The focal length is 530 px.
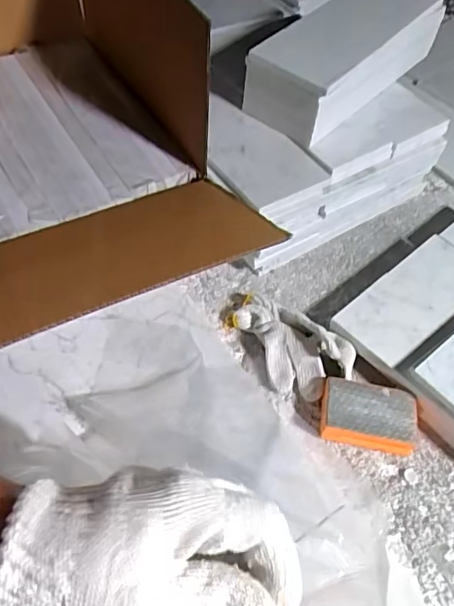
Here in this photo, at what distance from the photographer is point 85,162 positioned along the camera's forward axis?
23.30 inches

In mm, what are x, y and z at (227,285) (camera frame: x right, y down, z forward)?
(2, -21, 648)

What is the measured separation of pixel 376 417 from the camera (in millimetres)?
514

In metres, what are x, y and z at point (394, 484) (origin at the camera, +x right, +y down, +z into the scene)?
(0.166, 0.179, 0.507)

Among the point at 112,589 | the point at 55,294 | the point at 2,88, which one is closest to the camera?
the point at 112,589

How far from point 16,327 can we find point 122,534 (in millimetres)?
216

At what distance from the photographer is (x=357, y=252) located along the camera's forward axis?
2.294 feet

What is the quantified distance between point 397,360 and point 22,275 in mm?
377

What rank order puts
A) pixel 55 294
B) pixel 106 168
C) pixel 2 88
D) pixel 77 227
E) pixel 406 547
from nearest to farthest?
pixel 55 294
pixel 406 547
pixel 77 227
pixel 106 168
pixel 2 88

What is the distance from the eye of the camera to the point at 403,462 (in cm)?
52.1

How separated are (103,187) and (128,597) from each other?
0.438 meters

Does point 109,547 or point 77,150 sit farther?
point 77,150

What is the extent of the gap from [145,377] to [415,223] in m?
0.443

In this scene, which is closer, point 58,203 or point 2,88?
point 58,203

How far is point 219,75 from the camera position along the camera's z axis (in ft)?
2.309

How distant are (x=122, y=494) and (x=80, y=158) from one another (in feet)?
1.502

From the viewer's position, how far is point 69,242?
19.67 inches

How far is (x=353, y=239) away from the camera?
712 millimetres

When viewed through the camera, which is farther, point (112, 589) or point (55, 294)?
point (55, 294)

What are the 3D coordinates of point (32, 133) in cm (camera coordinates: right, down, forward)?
(-22.1, -19.1, 61.8)

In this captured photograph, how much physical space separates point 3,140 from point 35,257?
0.650 feet

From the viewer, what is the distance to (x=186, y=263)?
43.5cm

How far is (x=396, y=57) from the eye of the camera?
27.10 inches
